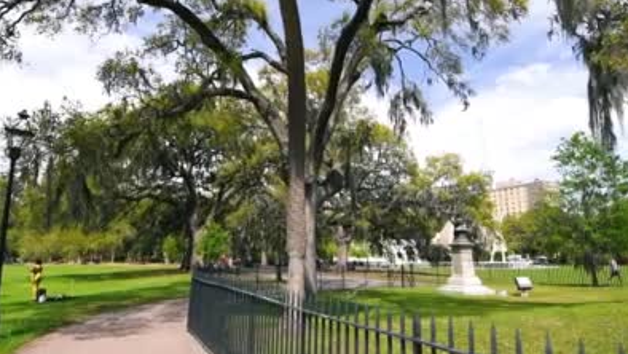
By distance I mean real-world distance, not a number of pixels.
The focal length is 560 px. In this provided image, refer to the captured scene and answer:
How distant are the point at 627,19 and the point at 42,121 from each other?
42.7 feet

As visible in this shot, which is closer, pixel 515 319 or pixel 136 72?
pixel 515 319

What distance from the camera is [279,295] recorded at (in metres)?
6.32

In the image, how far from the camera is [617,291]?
23935 millimetres

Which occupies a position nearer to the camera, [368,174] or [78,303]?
[78,303]

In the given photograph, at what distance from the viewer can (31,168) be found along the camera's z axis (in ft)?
45.9

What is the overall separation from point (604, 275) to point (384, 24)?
2949 cm

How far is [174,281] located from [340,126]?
14.2 m

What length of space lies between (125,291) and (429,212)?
2584 centimetres

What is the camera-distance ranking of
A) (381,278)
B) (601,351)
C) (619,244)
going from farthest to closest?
(381,278)
(619,244)
(601,351)

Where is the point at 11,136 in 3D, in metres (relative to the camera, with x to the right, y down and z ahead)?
(-6.61, -0.89, 11.86)

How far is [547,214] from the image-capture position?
1283 inches

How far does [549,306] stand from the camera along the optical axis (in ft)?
52.2

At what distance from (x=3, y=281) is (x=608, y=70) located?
119 feet

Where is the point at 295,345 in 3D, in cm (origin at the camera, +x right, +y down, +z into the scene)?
(-18, 158, 530)

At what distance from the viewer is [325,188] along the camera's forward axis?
26.6 metres

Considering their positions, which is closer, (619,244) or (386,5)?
(386,5)

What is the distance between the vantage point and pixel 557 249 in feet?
107

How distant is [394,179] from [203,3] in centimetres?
2921

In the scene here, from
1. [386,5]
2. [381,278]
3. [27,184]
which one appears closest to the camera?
[27,184]

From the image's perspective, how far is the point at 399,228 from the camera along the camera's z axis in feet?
148

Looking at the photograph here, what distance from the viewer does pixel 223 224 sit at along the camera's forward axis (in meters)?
39.4

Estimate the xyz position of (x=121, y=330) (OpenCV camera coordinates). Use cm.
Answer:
(-417, 334, 1197)
